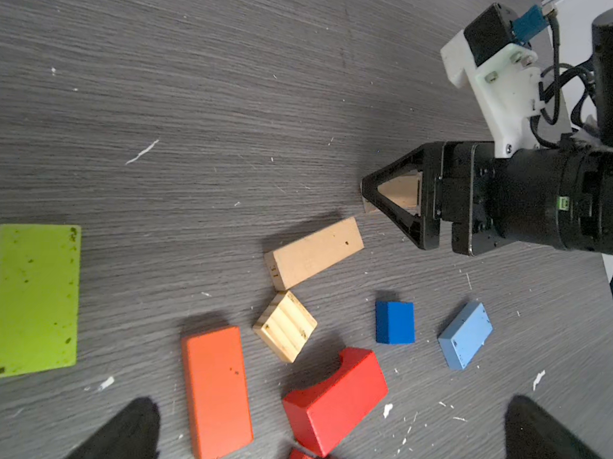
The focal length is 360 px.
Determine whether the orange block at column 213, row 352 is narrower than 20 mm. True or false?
false
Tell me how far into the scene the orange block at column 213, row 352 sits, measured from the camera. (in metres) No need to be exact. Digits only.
0.19
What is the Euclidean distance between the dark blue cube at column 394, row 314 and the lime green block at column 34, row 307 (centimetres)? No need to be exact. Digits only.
22
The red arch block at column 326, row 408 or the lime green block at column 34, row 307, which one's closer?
lime green block
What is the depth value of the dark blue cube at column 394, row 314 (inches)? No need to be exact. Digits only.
11
